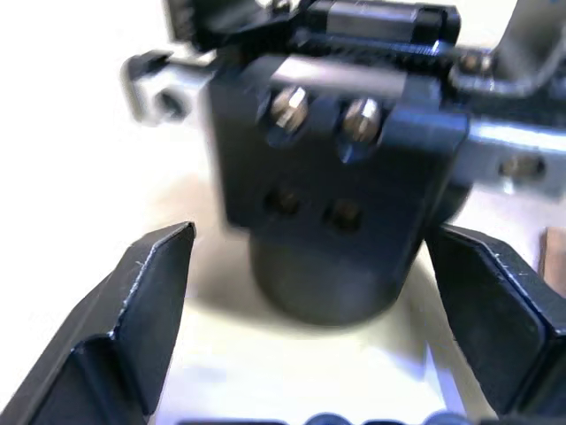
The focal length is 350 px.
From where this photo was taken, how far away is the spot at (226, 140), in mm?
Depth: 67 mm.
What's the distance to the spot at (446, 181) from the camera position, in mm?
About 65 mm from the camera.
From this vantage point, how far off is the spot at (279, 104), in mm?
Depth: 61 mm.
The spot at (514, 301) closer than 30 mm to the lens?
Nope.
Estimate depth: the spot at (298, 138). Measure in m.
I'd estimate 0.062 m.
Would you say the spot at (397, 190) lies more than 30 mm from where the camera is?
Yep.
